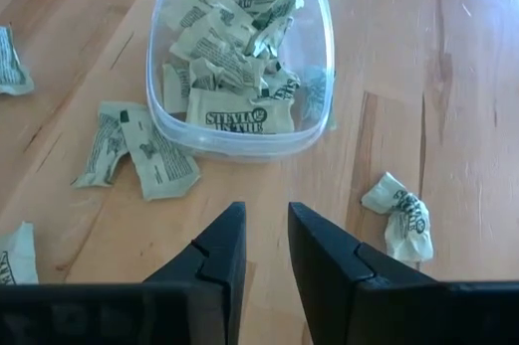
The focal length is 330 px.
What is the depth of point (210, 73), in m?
0.169
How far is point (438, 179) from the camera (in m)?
0.206
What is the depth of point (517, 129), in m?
0.232
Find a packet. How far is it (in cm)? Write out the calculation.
Position in the image: (166, 169)
Edge pixels: (148, 110), (175, 197)
Apparent span = √((175 − 148)² + (197 − 110)²) = 91 px
Actual span ≈ 5.3 cm
Distance = focal length × actual span / apparent span = 330 × 5.3 / 91 = 19.2 cm
